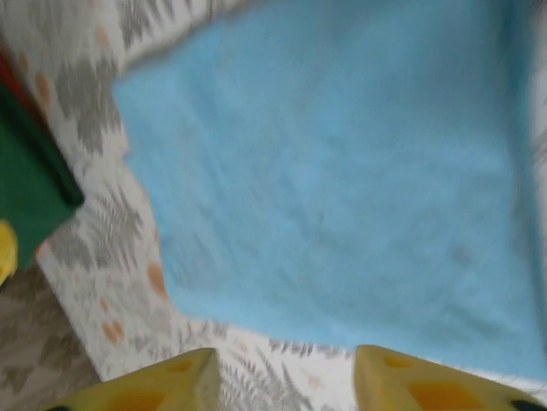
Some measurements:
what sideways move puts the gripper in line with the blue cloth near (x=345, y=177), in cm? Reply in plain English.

3.1 centimeters to the right to line up with the blue cloth near (x=345, y=177).

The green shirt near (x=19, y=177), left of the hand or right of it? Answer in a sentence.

It's left for the green shirt near (x=19, y=177).

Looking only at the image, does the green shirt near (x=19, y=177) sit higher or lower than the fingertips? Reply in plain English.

In the image, the green shirt near (x=19, y=177) appears higher than the fingertips.

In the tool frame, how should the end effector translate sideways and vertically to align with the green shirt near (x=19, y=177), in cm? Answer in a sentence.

The in-plane displacement from the gripper axis to the green shirt near (x=19, y=177) amounts to 29.1 centimeters to the left and 5.1 centimeters down.

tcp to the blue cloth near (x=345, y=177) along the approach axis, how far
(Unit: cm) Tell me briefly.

10.7 centimeters more.

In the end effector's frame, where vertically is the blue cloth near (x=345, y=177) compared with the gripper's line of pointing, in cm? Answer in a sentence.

Go 1.5 centimeters up.

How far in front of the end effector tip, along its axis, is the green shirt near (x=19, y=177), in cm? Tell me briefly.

31.6 centimeters ahead.

